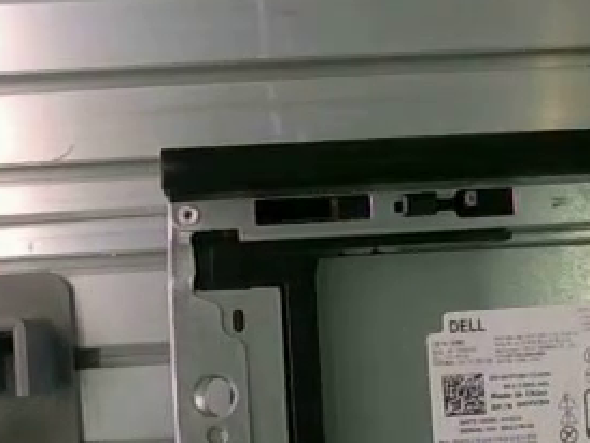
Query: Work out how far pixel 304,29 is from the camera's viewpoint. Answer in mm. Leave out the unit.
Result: 378
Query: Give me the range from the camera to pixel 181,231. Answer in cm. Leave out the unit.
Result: 19.6
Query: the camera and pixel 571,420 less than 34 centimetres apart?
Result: yep
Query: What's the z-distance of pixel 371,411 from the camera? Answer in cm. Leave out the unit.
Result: 20.4
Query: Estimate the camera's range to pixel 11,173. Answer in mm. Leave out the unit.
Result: 361
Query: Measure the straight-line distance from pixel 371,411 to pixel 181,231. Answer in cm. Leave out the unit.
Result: 6.3
